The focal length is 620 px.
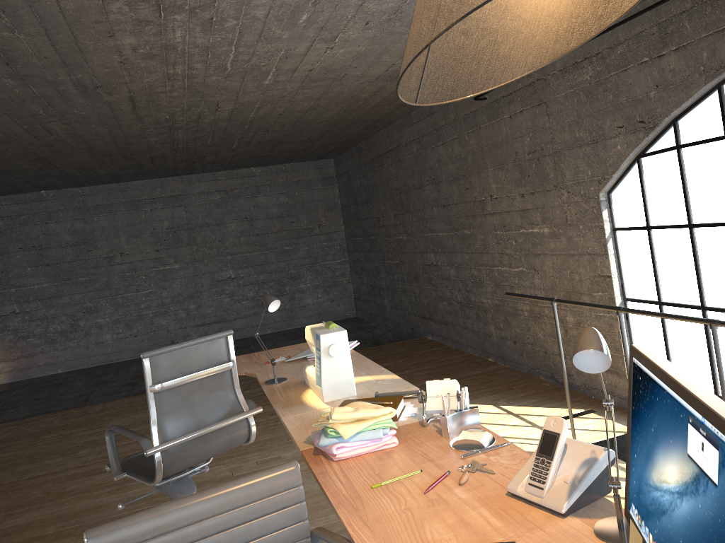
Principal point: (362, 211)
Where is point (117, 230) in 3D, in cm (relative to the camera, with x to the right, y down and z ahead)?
(-361, 28, 919)

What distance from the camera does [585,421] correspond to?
386cm

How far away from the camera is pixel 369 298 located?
363 inches

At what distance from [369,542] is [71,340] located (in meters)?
8.76

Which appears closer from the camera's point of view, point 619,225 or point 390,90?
point 390,90

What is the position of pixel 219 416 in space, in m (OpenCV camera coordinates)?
(-0.63, 0.91, 2.77)

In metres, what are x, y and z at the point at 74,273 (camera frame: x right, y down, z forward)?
(-4.14, 0.90, 9.00)

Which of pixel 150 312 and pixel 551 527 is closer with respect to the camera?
pixel 551 527

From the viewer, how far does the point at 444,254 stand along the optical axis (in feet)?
20.9

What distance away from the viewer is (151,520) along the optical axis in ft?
4.42

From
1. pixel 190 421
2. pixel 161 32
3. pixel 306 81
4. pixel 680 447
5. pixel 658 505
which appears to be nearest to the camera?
pixel 680 447

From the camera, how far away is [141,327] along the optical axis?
30.2ft

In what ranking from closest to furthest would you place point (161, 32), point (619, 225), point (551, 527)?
point (551, 527), point (161, 32), point (619, 225)

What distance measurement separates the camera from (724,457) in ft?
2.36

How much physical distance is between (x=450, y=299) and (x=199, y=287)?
4.58 meters

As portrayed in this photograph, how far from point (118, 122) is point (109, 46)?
1995mm

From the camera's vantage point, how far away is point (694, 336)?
18.8 metres

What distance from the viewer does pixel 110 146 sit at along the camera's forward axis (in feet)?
20.2

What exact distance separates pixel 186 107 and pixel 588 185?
121 inches

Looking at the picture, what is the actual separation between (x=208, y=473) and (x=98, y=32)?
105 inches

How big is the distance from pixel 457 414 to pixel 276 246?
26.6 feet

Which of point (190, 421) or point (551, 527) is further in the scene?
point (190, 421)

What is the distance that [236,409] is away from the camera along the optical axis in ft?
9.29
